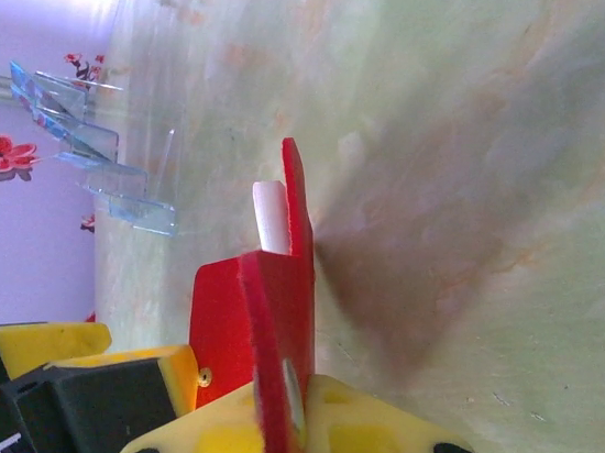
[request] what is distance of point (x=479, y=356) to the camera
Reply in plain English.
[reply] About 4.3 inches.
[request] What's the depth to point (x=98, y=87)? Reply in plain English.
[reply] Depth: 27.4 inches.
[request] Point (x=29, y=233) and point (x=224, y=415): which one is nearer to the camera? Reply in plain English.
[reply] Point (x=224, y=415).
